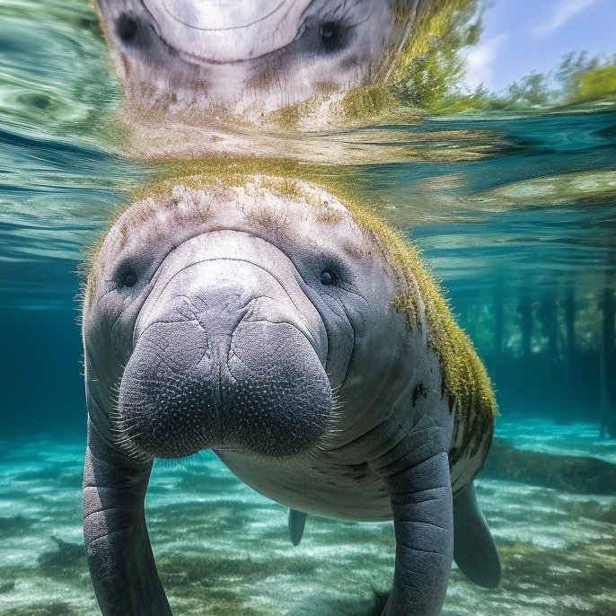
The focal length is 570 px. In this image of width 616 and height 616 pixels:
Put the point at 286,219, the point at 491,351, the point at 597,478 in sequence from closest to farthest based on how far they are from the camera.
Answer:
the point at 286,219, the point at 597,478, the point at 491,351

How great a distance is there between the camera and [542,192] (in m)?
10.3

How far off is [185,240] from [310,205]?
0.62m

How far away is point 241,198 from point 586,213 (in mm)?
11401

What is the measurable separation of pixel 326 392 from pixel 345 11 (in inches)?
116

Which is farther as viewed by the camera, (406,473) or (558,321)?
(558,321)

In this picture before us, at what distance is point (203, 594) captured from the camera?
5277 millimetres

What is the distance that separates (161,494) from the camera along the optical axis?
39.9 feet

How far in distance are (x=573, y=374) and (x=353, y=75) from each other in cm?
2995

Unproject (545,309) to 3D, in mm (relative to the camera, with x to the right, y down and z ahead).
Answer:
(15651, 217, 38979)

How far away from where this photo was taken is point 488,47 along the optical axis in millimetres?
4930

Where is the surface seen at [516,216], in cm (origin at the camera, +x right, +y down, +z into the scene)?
(433, -186, 1239)

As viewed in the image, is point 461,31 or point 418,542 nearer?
point 418,542

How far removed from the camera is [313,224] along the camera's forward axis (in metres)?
2.40

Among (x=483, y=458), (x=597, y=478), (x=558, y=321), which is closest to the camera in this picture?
(x=483, y=458)

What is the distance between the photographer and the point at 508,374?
59.5 metres

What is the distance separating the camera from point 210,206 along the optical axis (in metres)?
2.31

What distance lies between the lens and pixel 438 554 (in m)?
2.50

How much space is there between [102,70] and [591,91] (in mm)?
4680

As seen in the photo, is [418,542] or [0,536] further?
[0,536]

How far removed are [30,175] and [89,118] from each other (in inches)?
134

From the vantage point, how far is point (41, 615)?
4775 mm

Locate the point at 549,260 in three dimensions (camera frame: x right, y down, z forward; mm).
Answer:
(7563, -1425, 18698)
